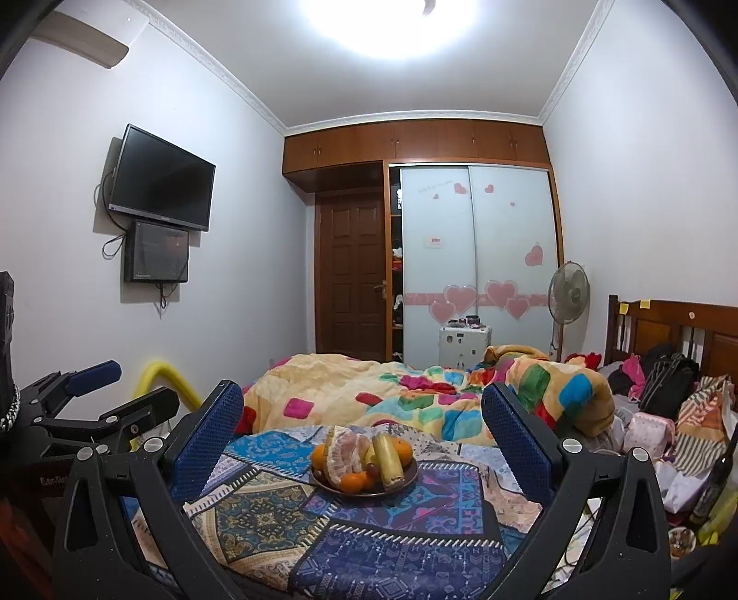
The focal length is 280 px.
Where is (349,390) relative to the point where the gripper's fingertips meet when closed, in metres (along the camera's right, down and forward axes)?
(-0.042, 0.262, 0.859)

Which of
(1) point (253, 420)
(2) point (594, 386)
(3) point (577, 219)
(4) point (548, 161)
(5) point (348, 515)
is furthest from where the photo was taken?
(4) point (548, 161)

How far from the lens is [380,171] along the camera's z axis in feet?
8.252

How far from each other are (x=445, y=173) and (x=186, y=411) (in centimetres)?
264.1

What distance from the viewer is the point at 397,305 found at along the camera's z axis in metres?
2.400

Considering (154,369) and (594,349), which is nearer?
(154,369)

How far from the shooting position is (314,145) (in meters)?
2.442

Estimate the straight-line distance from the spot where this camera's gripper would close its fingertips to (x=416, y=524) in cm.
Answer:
34.4

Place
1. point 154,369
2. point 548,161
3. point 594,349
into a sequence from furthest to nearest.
point 548,161, point 594,349, point 154,369

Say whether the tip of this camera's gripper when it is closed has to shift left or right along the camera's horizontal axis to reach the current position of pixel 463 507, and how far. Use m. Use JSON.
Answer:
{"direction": "right", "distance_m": 0.157}

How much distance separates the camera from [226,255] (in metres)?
1.816

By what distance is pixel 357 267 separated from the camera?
3051 millimetres

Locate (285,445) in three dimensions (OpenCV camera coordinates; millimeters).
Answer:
(-168, 309, 567)

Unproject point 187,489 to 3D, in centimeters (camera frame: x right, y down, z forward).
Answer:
(-5.6, 5.9, 6.5)

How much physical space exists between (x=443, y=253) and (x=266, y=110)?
2.038m

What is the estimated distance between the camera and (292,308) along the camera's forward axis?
2.864 meters

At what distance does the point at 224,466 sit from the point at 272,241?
2256 mm

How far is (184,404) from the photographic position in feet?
4.471

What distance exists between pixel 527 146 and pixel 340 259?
2283 mm

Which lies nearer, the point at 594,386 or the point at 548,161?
the point at 594,386

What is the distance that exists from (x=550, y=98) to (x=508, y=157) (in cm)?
74.4

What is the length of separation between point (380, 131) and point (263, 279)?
1.722 meters

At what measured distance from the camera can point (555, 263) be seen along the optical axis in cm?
200.3

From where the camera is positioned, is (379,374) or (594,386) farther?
(379,374)

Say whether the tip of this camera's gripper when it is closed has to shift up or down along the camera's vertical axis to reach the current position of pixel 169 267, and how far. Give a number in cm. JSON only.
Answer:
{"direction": "up", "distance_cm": 24.1}

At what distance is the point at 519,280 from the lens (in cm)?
209.4

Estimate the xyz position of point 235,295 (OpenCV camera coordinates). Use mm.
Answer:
(-908, -78, 1937)
